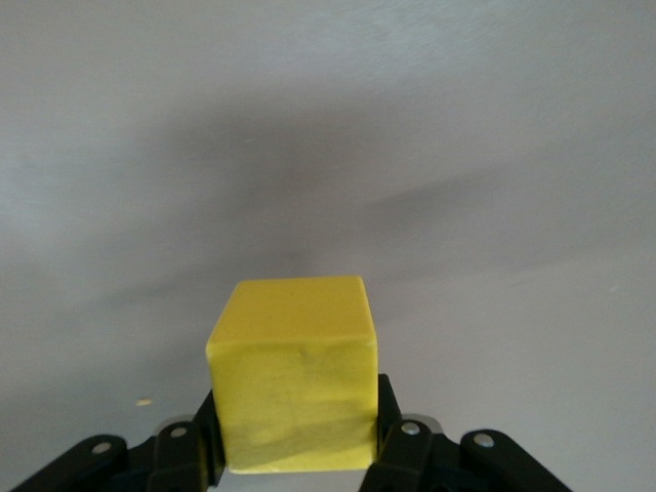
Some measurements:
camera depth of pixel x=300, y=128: 20 cm.
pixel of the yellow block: x=295, y=374
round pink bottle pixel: No round pink bottle in view.
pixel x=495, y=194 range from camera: 21 cm.
